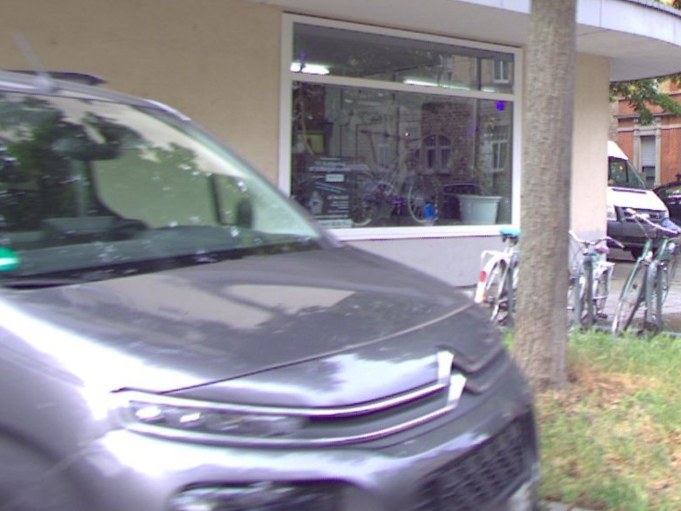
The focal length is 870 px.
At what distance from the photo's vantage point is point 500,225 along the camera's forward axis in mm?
10633

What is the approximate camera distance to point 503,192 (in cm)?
1113

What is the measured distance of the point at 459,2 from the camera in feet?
28.0

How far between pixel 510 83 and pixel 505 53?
446mm

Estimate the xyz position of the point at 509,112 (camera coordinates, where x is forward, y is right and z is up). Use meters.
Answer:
(10.94, 2.20, 1.76)

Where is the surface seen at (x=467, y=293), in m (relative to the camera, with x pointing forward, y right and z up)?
(6.22, 0.92, -0.26)

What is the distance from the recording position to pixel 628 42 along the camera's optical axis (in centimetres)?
1065

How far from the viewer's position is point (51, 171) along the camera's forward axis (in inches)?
163

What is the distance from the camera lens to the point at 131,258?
100 inches

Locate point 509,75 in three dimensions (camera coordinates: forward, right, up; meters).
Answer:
(10.94, 2.20, 2.22)

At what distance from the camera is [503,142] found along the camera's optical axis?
11068mm

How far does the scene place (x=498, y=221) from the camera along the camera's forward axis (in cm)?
1117

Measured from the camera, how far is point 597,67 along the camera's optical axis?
37.9 ft
